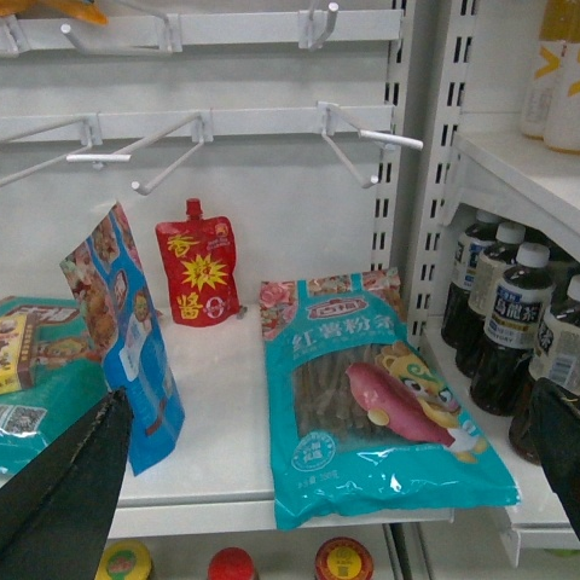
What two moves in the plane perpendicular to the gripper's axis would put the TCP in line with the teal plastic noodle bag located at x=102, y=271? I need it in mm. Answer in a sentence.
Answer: It's 153 millimeters to the left and 108 millimeters down in the gripper's frame.
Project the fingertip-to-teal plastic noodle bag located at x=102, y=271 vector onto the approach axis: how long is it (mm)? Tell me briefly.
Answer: Close to 275 millimeters.
